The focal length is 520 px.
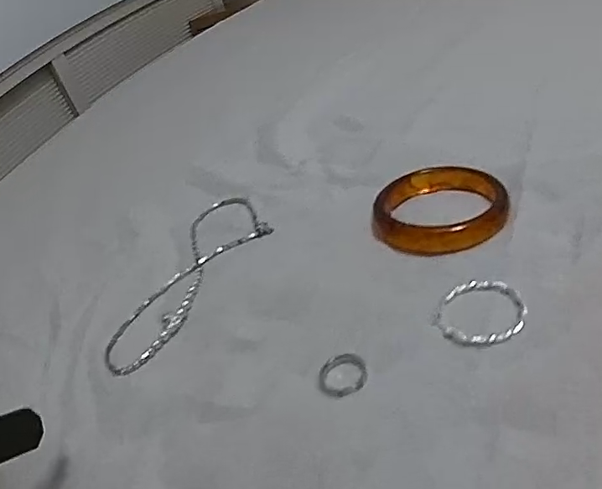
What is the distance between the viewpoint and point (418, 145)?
0.349 meters

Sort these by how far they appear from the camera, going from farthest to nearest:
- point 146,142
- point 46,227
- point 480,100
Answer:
point 146,142 > point 46,227 > point 480,100

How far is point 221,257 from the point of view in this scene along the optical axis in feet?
1.020

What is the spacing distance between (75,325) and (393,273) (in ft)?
0.671

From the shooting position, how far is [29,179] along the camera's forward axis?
650 millimetres

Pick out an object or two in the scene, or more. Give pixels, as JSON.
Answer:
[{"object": "small silver ring", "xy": [343, 374]}, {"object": "silver chain necklace", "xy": [182, 303]}, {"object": "twisted silver bracelet", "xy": [481, 313]}, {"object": "amber bangle", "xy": [442, 221]}]

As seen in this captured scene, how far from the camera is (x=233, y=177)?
15.49 inches

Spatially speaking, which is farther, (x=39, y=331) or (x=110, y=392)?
(x=39, y=331)

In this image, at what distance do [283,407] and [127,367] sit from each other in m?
0.100

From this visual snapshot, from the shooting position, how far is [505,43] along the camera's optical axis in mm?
494

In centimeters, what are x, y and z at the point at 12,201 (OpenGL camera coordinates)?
(-37.9, 7.8, -60.6)

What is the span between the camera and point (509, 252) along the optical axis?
0.239 meters

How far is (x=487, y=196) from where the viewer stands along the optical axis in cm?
27.6

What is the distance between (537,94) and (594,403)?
0.291 meters

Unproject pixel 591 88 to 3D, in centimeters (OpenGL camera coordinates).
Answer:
(22.9, 14.3, -36.6)

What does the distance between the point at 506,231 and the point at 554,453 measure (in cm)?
12.8

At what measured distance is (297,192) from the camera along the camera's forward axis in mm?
344

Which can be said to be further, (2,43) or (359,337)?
(2,43)
